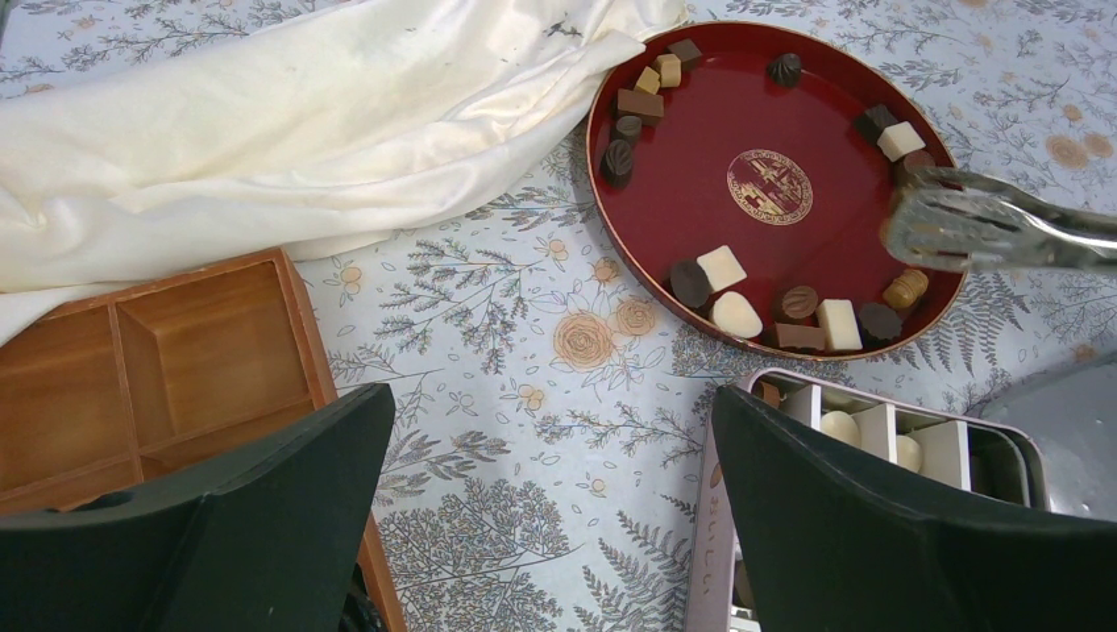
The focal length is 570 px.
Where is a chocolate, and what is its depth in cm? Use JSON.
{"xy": [692, 290], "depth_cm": 37.4}
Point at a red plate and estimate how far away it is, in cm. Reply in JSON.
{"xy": [750, 137], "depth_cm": 45.5}
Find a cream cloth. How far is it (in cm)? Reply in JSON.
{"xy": [335, 131], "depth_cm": 37.0}
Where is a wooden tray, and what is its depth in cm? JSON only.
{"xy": [173, 368], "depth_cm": 32.5}
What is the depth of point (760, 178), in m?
0.440
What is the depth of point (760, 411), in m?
0.119
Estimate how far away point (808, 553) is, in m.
0.093
